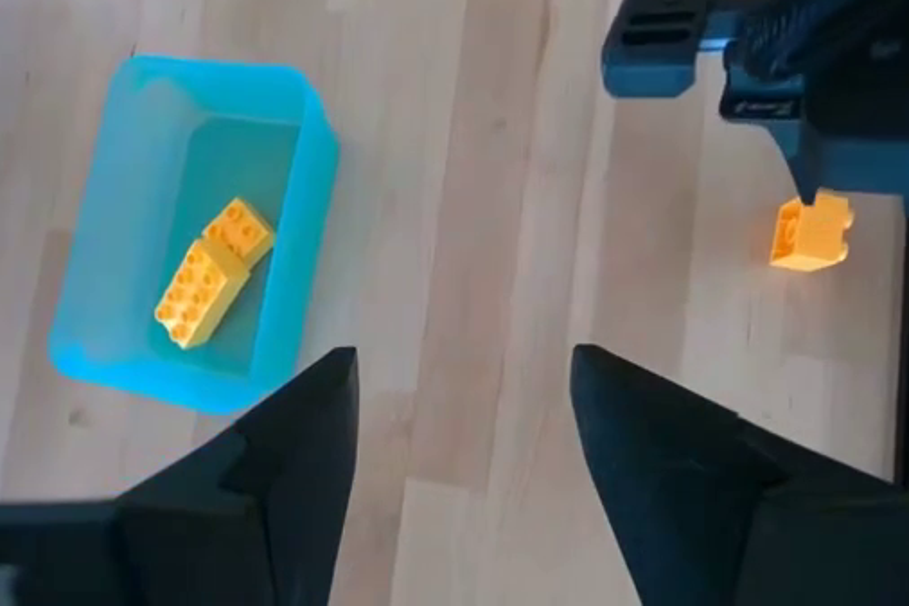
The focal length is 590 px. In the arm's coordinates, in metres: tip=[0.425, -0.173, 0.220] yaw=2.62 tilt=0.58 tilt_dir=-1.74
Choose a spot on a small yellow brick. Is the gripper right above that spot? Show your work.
Small yellow brick: pixel (211, 276)
Where the gripper would land: (520, 385)
Error right in the image ≈ -0.172 m
Error up in the image ≈ 0.061 m
Image right, in the arm's axes = (cos(yaw), sin(yaw)) = (cos(2.62), sin(2.62)) = (-0.867, 0.498)
Image up, in the arm's axes = (-sin(yaw), cos(yaw)) = (-0.498, -0.867)
Move = error right · image right + error up · image up = -0.172 · (-0.867, 0.498) + 0.061 · (-0.498, -0.867) = (0.119, -0.139) m
Target = tip + move = (0.425, -0.173) + (0.119, -0.139) = (0.544, -0.312) m
Length of the move = √(0.119² + (-0.139)²) = 0.183 m
Lined up (within 0.02 m)? 0.183 ≥ 0.02, so no
